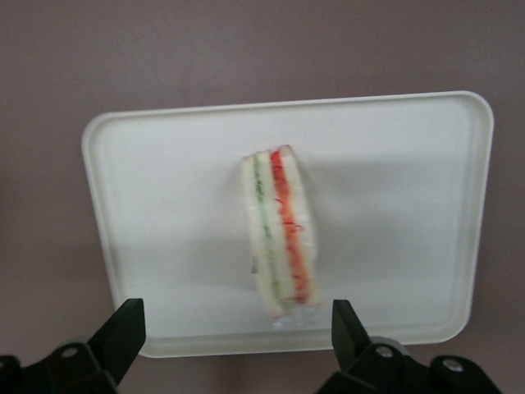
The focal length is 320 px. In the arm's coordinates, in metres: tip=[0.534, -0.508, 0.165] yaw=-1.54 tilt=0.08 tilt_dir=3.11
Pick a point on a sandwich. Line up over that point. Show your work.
Sandwich: at (279, 232)
Where the gripper would land: (248, 242)
Gap right in the image ≈ 0.023 m
Gap up in the image ≈ 0.009 m
Image right, in the arm's axes = (cos(yaw), sin(yaw)) = (cos(-1.54), sin(-1.54)) = (0.031, -1.000)
Image up, in the arm's axes = (-sin(yaw), cos(yaw)) = (1.000, 0.031)
Move = gap right × image right + gap up × image up = 0.023 × (0.031, -1.000) + 0.009 × (1.000, 0.031) = (0.010, -0.023) m
Target = tip + move = (0.534, -0.508) + (0.010, -0.023) = (0.544, -0.531) m
Distance to move = √(0.010² + (-0.023)²) = 0.025 m
Lined up before the move (within 0.02 m)? 0.025 ≥ 0.02, so no
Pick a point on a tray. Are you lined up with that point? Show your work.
Tray: at (394, 164)
Where the gripper would land: (248, 242)
Gap right in the image ≈ 0.138 m
Gap up in the image ≈ 0.050 m
Image right, in the arm's axes = (cos(yaw), sin(yaw)) = (cos(-1.54), sin(-1.54)) = (0.031, -1.000)
Image up, in the arm's axes = (-sin(yaw), cos(yaw)) = (1.000, 0.031)
Move = gap right × image right + gap up × image up = 0.138 × (0.031, -1.000) + 0.050 × (1.000, 0.031) = (0.054, -0.136) m
Target = tip + move = (0.534, -0.508) + (0.054, -0.136) = (0.588, -0.644) m
Distance to move = √(0.054² + (-0.136)²) = 0.146 m
Lined up (within 0.02 m)? 0.146 ≥ 0.02, so no
